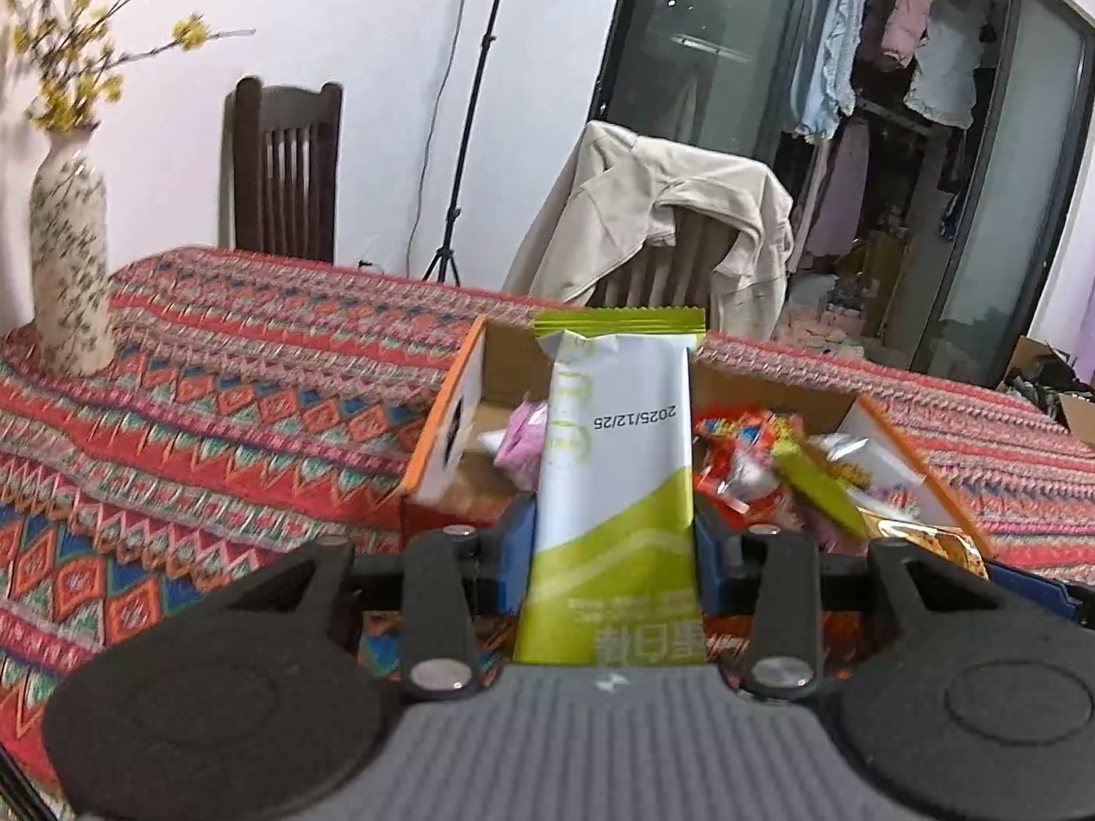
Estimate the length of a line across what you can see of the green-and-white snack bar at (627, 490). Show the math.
Actual span ≈ 3.7 cm
Endpoints: (537, 489), (691, 491)
Span in the image = √((691 - 537)² + (491 - 489)²) = 154 px
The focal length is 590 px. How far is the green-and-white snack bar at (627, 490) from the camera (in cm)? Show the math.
Distance from the camera = focal length × actual span / span in the image = 590 × 3.7 / 154 = 14.2 cm
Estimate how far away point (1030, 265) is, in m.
2.33
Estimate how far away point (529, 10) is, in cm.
159.0
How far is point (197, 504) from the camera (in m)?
0.26
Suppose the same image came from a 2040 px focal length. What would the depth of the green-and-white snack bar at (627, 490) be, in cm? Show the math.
Distance from the camera = focal length × actual span / span in the image = 2040 × 3.7 / 154 = 49.0 cm
